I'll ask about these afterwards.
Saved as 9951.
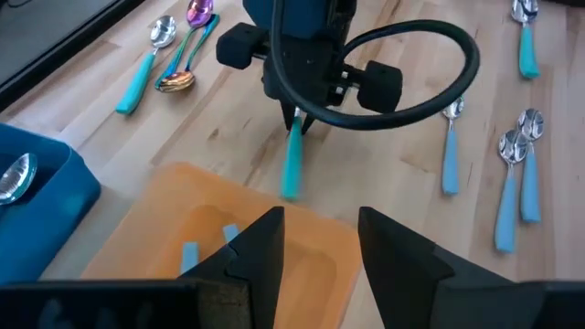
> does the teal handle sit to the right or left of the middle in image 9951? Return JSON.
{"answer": "left"}
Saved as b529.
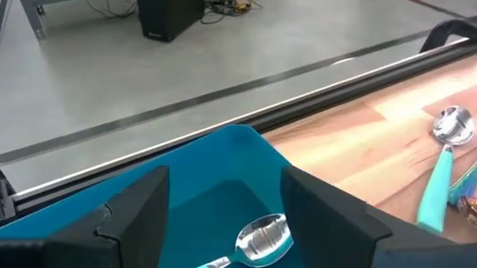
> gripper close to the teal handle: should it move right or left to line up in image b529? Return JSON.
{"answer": "right"}
